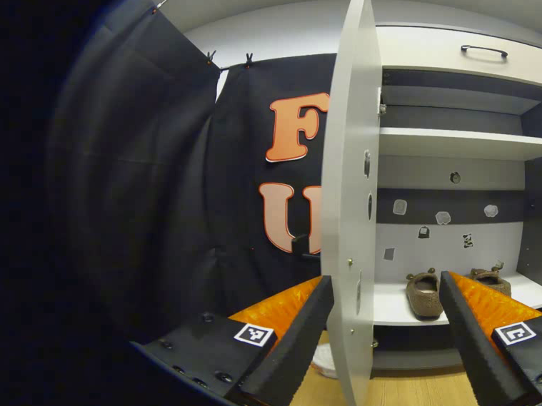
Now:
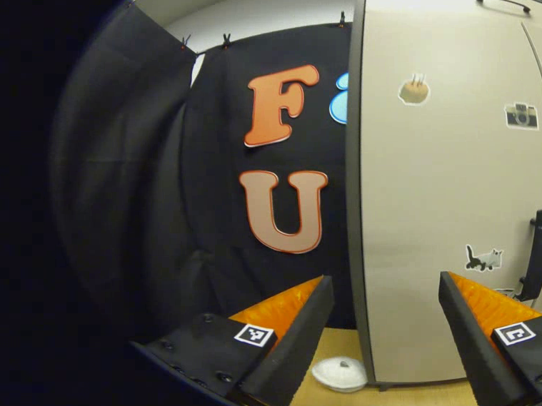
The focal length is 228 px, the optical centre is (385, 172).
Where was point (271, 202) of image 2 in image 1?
[286, 210]
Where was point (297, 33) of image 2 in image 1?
[315, 59]
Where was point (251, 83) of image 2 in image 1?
[272, 105]
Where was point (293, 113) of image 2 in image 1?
[309, 136]
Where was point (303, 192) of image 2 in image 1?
[315, 203]
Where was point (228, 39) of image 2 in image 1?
[250, 59]
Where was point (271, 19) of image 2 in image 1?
[291, 42]
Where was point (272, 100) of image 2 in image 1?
[291, 122]
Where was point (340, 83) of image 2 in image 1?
hidden
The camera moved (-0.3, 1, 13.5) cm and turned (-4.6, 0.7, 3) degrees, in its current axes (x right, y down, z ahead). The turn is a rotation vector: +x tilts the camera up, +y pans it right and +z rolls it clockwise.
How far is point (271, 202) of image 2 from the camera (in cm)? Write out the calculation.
Match in image 1: (286, 210)
Lens distortion: too large to triangulate
Depth by eye: about 73.9 cm
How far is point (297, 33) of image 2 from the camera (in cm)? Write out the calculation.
Match in image 1: (315, 59)
Lens distortion: too large to triangulate
Depth by eye: about 81.4 cm
